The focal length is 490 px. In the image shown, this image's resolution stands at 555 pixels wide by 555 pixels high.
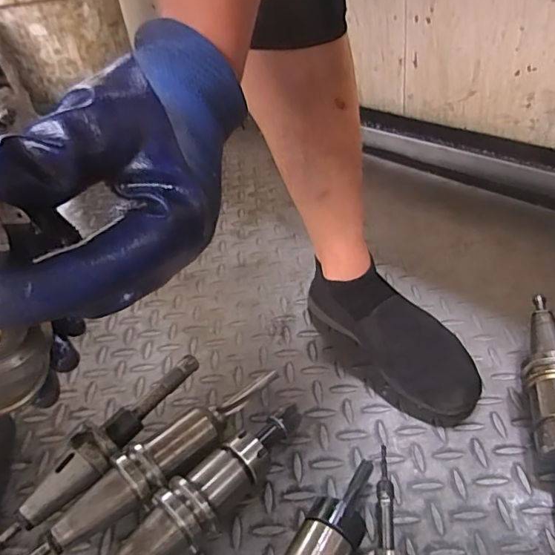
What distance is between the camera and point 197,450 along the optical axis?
470 millimetres

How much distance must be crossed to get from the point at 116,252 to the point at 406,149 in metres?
0.813

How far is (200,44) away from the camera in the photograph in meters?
0.226

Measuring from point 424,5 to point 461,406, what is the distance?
1.951ft

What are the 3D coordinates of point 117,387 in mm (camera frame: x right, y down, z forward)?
(-191, 133, 599)

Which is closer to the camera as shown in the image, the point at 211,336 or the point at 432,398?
the point at 432,398

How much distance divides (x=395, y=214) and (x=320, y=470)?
0.460m

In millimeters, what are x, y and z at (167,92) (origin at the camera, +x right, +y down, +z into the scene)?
(-45, -76, 209)

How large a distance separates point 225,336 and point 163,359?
0.269ft

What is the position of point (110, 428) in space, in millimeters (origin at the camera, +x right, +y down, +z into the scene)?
(-164, 150, 491)

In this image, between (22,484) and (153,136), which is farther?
(22,484)

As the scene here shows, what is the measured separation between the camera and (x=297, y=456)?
488 millimetres

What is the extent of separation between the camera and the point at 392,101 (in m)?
0.865

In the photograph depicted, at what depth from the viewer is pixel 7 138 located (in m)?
0.176

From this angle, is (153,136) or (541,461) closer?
(153,136)

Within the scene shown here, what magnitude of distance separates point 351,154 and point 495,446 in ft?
1.049

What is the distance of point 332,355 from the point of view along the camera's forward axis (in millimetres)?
585

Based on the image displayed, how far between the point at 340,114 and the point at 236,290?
1.055ft

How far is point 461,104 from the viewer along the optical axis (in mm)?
786

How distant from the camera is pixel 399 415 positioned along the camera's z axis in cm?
51.3

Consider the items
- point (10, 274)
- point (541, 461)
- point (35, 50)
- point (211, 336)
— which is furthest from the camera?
point (35, 50)

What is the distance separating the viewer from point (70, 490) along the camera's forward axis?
46.3 cm

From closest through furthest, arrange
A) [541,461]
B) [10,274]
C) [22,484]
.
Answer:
[10,274], [541,461], [22,484]
